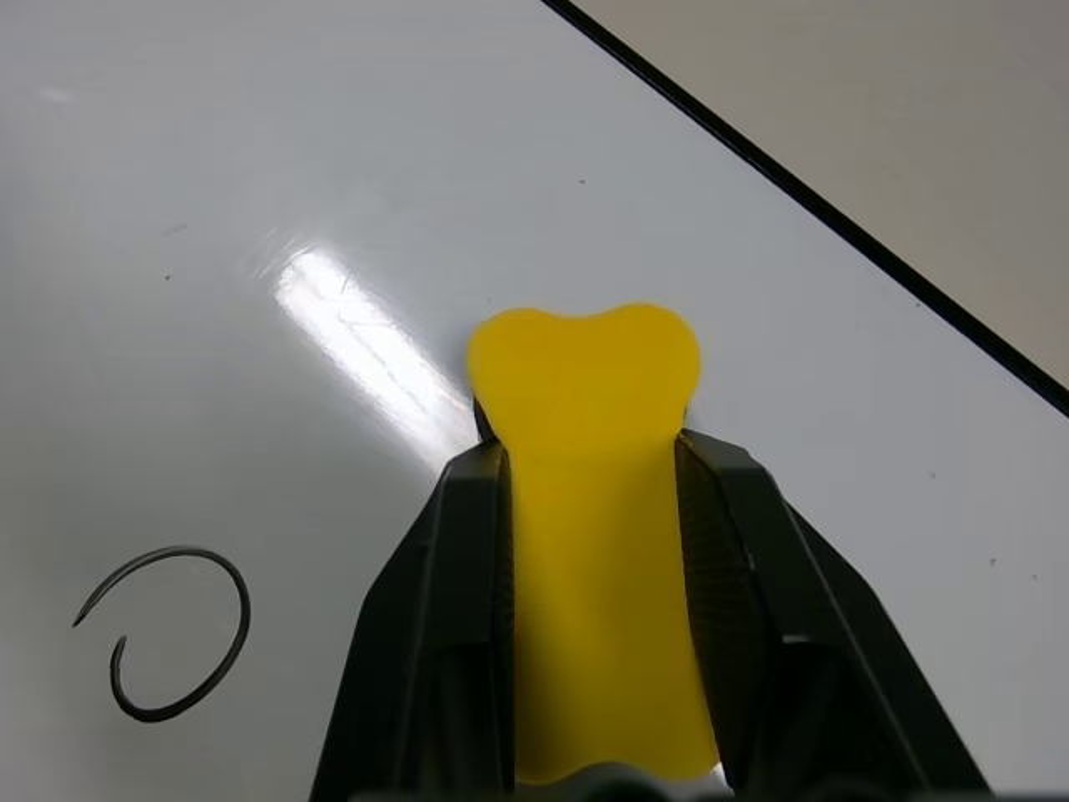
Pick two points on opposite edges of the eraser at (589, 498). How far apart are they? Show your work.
Real size: about 6.2 cm
Endpoints: (581, 316), (602, 760)
Size in pixels = sqrt((602 - 581)^2 + (760 - 316)^2) = 444 px
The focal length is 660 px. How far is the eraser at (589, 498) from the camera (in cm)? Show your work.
Distance from the camera = focal length * real size / size in pixels = 660 * 6.2 / 444 = 9.2 cm
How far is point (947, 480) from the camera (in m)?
0.120
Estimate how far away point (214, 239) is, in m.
0.128
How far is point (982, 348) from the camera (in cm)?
12.8
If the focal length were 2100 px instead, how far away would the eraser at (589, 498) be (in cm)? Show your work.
Distance from the camera = focal length * real size / size in pixels = 2100 * 6.2 / 444 = 29.3 cm
